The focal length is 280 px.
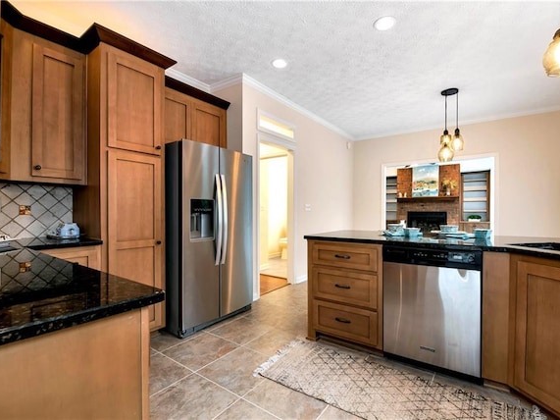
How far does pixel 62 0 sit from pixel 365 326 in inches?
136

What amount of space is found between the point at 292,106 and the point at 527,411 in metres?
4.03

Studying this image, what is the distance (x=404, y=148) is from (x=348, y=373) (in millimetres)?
4808

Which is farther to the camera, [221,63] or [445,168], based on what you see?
[445,168]

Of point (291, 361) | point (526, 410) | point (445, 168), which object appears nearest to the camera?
point (526, 410)

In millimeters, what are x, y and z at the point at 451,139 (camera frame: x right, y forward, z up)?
(2091, 3289, 853)

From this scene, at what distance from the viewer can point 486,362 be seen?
1.75 metres

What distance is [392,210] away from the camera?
376 inches

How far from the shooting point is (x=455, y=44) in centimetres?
265

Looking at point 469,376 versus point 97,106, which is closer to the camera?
point 469,376

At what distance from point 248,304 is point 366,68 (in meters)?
3.03

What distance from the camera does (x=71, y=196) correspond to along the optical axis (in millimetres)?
2551

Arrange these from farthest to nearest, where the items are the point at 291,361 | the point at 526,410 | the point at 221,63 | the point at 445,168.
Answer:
the point at 445,168 > the point at 221,63 > the point at 291,361 > the point at 526,410

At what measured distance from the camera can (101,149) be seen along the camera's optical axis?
2222 millimetres

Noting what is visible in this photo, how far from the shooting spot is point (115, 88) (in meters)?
2.28

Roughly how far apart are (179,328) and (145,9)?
8.86ft

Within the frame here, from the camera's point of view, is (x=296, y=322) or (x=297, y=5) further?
(x=296, y=322)

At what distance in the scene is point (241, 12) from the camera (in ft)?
7.56

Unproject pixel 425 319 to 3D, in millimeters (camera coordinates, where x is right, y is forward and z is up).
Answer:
(1031, 1926, -774)

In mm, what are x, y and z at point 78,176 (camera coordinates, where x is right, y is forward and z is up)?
(-1611, 2317, 273)

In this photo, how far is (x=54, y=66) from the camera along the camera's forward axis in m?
2.21

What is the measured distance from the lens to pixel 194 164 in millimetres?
2631

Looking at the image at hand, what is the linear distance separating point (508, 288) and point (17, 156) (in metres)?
3.41
